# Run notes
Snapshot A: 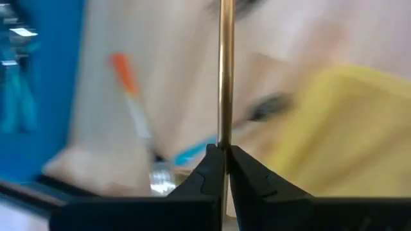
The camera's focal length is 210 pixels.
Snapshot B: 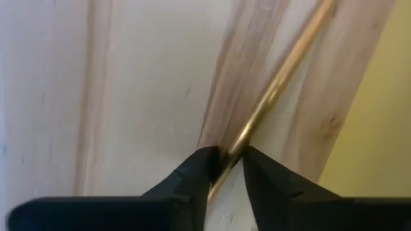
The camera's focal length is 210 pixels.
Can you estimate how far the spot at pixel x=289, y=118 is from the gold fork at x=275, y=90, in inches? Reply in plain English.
A straight line from the gold fork at x=275, y=90 to the spot at pixel x=289, y=118 would be 0.7 in long.
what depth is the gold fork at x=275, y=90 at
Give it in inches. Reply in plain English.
The gold fork at x=275, y=90 lies at roughly 3.7 in from the camera.
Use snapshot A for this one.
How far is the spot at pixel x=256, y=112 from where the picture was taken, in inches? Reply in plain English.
Looking through the camera, the spot at pixel x=256, y=112 is about 9.9 in away.
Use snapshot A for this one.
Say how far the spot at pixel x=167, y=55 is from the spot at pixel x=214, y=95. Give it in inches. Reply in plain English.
A straight line from the spot at pixel x=167, y=55 to the spot at pixel x=214, y=95 would be 2.8 in long.
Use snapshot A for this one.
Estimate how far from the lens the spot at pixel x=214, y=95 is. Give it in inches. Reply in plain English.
From where the picture was taken, the spot at pixel x=214, y=95 is about 9.8 in away.
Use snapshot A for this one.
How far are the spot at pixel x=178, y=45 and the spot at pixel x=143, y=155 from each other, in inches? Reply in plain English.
The straight-line distance between the spot at pixel x=178, y=45 and the spot at pixel x=143, y=155 is 6.2 in.
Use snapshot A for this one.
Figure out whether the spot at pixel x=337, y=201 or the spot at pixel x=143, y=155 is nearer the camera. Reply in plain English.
The nearer to the camera, of the spot at pixel x=143, y=155 and the spot at pixel x=337, y=201, is the spot at pixel x=337, y=201.
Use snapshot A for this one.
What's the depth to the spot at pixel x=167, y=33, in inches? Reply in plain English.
The spot at pixel x=167, y=33 sits 9.1 in from the camera.
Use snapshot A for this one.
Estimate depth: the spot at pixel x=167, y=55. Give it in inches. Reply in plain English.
The z-distance from the camera to the spot at pixel x=167, y=55 is 9.4 in.
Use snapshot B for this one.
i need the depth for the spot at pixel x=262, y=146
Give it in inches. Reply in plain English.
From where the picture was taken, the spot at pixel x=262, y=146 is about 4.1 in away.
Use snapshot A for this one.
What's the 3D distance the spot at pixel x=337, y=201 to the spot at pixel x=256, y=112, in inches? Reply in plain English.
The spot at pixel x=337, y=201 and the spot at pixel x=256, y=112 sit about 8.7 in from each other.
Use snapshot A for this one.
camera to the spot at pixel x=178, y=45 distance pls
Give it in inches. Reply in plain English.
Relative to the camera, the spot at pixel x=178, y=45 sits at a depth of 9.2 in.
